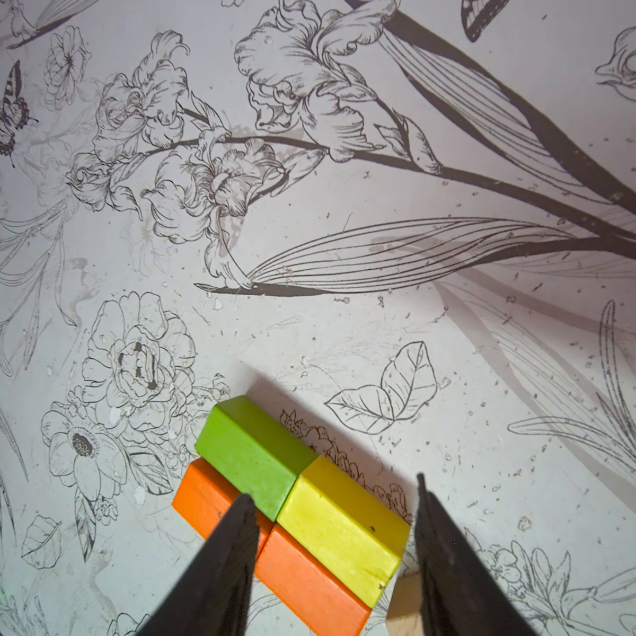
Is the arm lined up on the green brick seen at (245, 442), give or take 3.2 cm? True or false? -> false
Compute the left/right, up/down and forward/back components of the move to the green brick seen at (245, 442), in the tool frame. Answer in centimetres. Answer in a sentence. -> It's 4.9 cm to the left, 5.8 cm down and 8.2 cm forward in the gripper's frame.
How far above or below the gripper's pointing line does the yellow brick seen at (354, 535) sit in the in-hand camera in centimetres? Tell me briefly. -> A correction of 7.9 cm down.
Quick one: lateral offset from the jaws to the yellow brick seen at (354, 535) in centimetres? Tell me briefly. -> About 1.0 cm to the right, I think.
